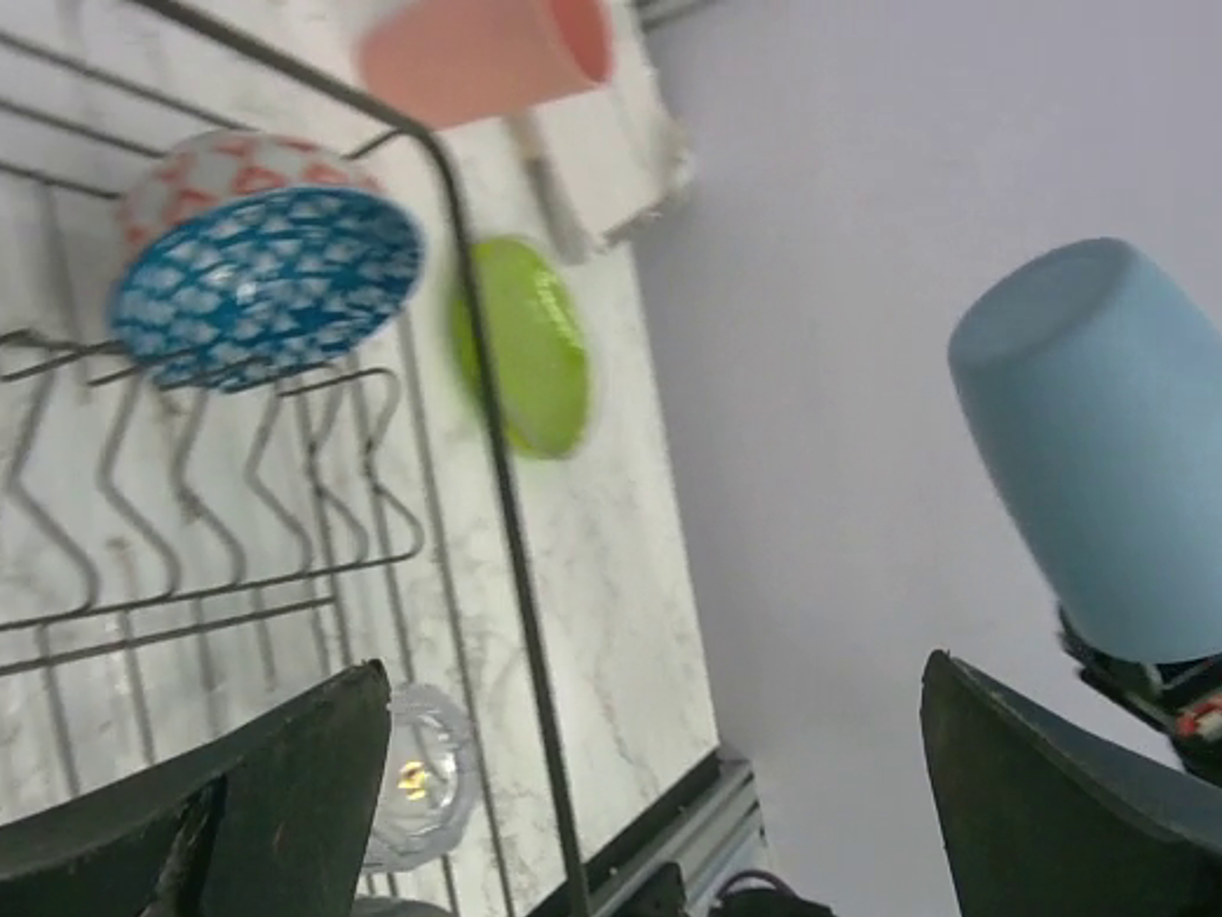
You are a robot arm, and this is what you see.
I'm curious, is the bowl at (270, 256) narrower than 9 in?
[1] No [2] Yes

2

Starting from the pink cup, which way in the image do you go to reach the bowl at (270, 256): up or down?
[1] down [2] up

1

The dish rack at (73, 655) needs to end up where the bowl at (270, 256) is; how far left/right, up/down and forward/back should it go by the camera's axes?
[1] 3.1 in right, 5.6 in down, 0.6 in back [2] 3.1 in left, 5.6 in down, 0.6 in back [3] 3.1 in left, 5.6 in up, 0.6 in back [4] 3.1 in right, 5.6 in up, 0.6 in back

4

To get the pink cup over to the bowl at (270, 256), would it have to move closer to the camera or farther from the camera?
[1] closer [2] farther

1

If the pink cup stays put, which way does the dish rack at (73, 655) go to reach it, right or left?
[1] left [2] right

2

